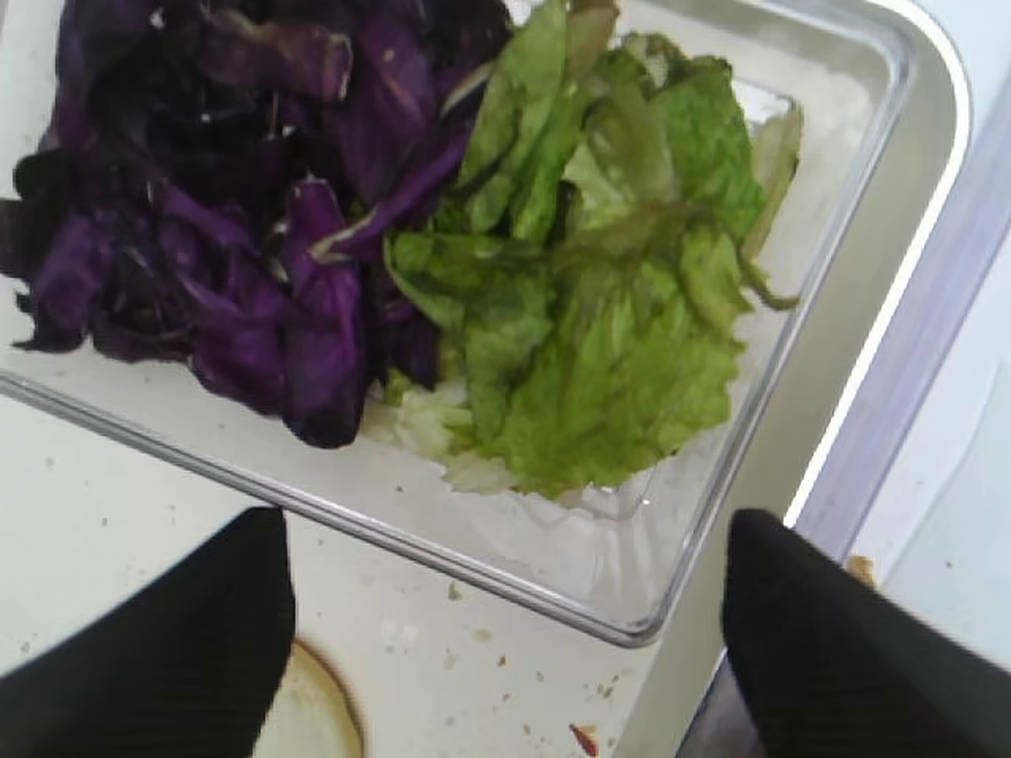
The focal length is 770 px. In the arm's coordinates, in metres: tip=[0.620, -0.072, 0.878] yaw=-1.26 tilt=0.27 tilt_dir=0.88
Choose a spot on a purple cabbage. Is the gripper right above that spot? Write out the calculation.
Purple cabbage: at (239, 207)
Going straight down, the gripper lands at: (543, 463)
Offset right in the picture ≈ -0.075 m
Offset up in the picture ≈ 0.057 m
Picture right, in the arm's axes = (cos(yaw), sin(yaw)) = (cos(-1.26), sin(-1.26)) = (0.306, -0.952)
Picture up, in the arm's axes = (-sin(yaw), cos(yaw)) = (0.952, 0.306)
Move = offset right · picture right + offset up · picture up = -0.075 · (0.306, -0.952) + 0.057 · (0.952, 0.306) = (0.031, 0.089) m
New position = tip + move = (0.620, -0.072) + (0.031, 0.089) = (0.651, 0.017) m
Distance to move = √(0.031² + 0.089²) = 0.094 m
Lined up (within 0.02 m)? 0.094 ≥ 0.02, so no
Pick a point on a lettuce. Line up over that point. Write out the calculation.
Lettuce: at (601, 316)
Going straight down, the gripper lands at: (543, 463)
Offset right in the picture ≈ 0.012 m
Offset up in the picture ≈ 0.035 m
Picture right, in the arm's axes = (cos(yaw), sin(yaw)) = (cos(-1.26), sin(-1.26)) = (0.306, -0.952)
Picture up, in the arm's axes = (-sin(yaw), cos(yaw)) = (0.952, 0.306)
Move = offset right · picture right + offset up · picture up = 0.012 · (0.306, -0.952) + 0.035 · (0.952, 0.306) = (0.037, -0.001) m
New position = tip + move = (0.620, -0.072) + (0.037, -0.001) = (0.657, -0.073) m
Distance to move = √(0.037² + (-0.001)²) = 0.037 m
Lined up before the move (within 0.02 m)? 0.037 ≥ 0.02, so no
